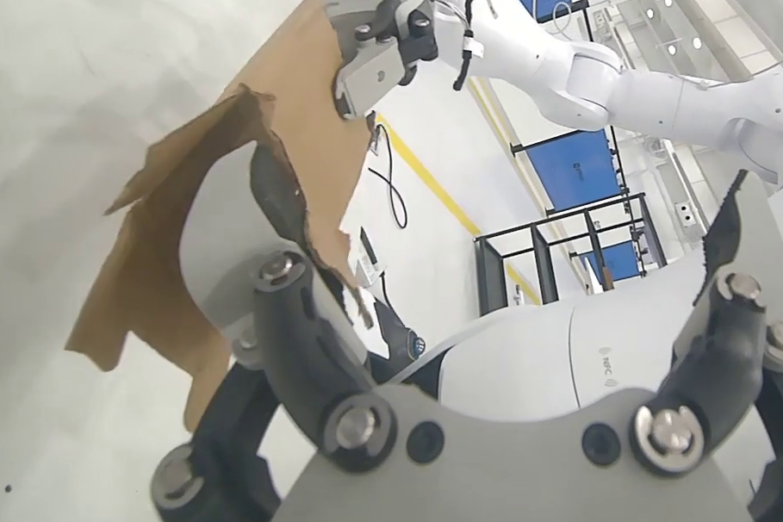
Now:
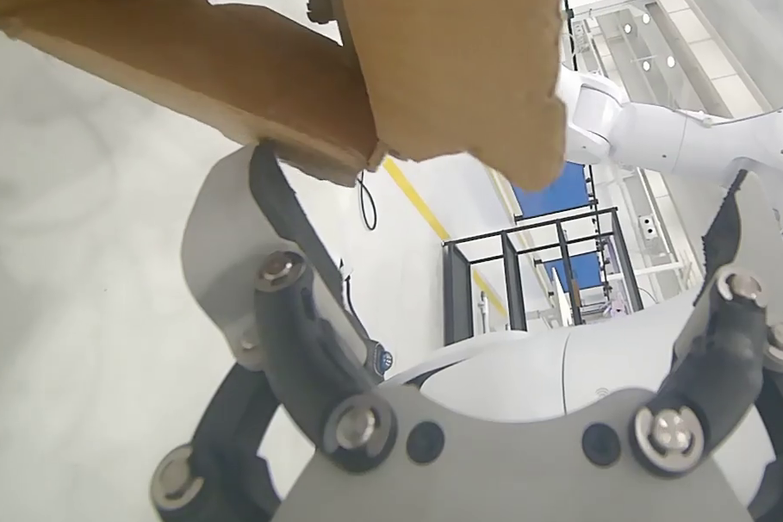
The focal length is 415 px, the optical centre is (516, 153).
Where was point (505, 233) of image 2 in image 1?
[534, 226]
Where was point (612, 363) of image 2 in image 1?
[612, 325]
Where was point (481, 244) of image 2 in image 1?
[511, 237]
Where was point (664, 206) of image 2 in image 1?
[700, 191]
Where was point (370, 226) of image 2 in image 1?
[402, 225]
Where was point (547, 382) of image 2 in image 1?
[553, 345]
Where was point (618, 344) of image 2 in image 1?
[619, 307]
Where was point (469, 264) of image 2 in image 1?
[501, 259]
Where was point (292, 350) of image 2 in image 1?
on the gripper
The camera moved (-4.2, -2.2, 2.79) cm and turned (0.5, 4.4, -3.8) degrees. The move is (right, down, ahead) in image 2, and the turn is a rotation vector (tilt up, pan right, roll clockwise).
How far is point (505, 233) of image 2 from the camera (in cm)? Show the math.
Match in image 1: (534, 226)
Lens distortion: small
With the camera's turn undone = (534, 226) rotated by (-0.5, -4.4, 3.8) degrees = (497, 230)
Shift in x = 497 - 505 = -8 px, too small to triangulate
Depth ≈ 269.0 cm
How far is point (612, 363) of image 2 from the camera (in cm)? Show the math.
Match in image 1: (612, 325)
Lens distortion: small
With the camera's turn undone = (612, 325) rotated by (-0.5, -4.4, 3.8) degrees = (568, 332)
Shift in x = 568 - 612 = -44 px
Pixels from centre = 568 - 516 = 52 px
Depth = (focal length × move right - pixels from centre × move ahead) / shift = (415 × (-4.2) - 52 × 2.79) / (-44) = (-1743 - 145.08) / (-44) = -1888.08 / (-44) = 42.9 cm
